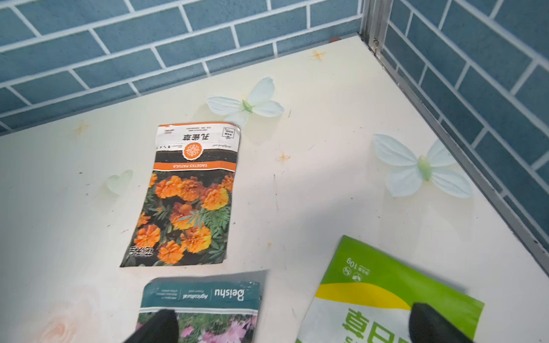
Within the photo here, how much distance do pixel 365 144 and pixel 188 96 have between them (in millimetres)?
277

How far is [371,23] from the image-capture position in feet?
1.371

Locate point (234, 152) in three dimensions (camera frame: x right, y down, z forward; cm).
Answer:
(-5.0, -2.2, 31.2)

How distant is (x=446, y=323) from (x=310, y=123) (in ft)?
0.900

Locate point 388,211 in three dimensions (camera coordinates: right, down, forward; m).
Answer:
(0.120, 0.039, 0.249)

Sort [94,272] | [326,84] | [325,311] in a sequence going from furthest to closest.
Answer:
[326,84], [94,272], [325,311]

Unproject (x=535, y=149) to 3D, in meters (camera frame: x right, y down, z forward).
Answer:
(0.265, -0.021, 0.232)

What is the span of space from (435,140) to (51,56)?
1.759 ft

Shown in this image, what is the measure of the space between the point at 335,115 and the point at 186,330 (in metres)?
0.283

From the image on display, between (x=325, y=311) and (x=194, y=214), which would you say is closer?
(x=325, y=311)

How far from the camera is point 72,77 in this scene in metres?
0.399

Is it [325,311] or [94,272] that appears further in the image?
[94,272]

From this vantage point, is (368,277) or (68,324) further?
(68,324)

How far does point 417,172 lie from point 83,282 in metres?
0.371

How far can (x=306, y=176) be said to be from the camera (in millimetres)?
284

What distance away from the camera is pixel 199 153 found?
31.0 cm

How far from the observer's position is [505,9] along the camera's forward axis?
9.04 inches

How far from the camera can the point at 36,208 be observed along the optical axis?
0.313 meters

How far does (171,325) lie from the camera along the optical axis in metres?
0.091

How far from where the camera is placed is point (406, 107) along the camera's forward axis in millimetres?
320

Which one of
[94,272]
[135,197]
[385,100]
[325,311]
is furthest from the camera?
[385,100]

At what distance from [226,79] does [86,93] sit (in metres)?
0.236

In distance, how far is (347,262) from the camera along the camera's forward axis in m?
0.226
